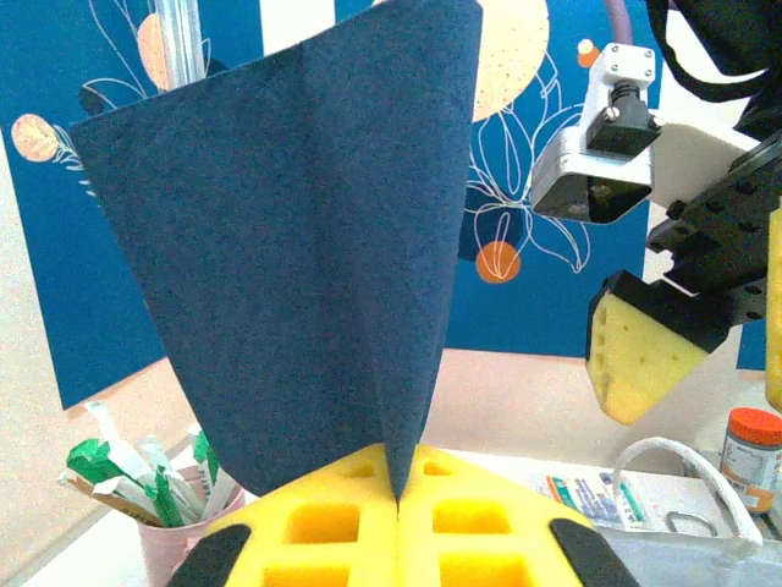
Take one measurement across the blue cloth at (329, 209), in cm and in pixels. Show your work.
Actual span ≈ 7.6 cm
Endpoints: (269, 57), (419, 437)
Span in the image = √((419 - 269)² + (437 - 57)²) = 409 px
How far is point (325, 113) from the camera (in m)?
0.085
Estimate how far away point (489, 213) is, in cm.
66.5
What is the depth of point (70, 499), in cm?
57.4
